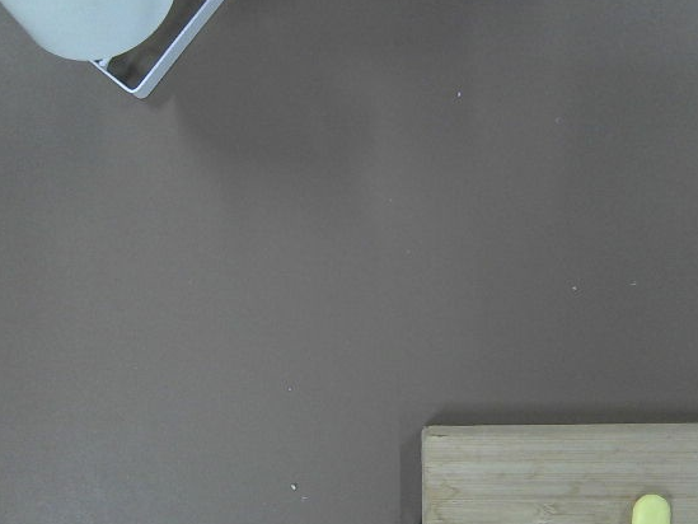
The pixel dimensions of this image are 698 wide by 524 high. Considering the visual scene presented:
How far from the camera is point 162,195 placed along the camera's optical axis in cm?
35.7

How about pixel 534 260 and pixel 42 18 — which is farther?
pixel 534 260

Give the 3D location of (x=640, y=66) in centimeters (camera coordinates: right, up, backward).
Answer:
(17.2, 11.5, -34.7)

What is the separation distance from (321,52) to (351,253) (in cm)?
12.0

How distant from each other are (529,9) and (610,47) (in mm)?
53

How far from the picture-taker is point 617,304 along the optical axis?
35.1 cm

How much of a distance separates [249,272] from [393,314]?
9.0cm

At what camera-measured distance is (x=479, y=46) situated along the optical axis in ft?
1.146

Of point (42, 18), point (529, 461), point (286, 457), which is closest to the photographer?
point (42, 18)

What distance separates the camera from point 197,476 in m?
0.361

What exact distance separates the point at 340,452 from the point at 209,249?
14.6 cm

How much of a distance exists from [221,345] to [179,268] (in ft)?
0.172

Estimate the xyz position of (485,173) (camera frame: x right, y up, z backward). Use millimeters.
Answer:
(81, 53, -351)

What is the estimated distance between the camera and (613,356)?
13.82 inches

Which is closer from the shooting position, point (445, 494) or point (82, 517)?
point (445, 494)

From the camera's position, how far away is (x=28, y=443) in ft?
1.191

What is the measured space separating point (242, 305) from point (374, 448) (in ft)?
0.386

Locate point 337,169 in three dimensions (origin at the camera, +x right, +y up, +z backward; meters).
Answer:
(-0.007, 0.055, -0.353)

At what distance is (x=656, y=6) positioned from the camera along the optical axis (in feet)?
1.133

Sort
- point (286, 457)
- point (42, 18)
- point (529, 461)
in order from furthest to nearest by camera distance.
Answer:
point (286, 457)
point (529, 461)
point (42, 18)

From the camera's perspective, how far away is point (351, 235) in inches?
13.95

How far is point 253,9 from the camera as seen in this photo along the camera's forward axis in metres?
0.353
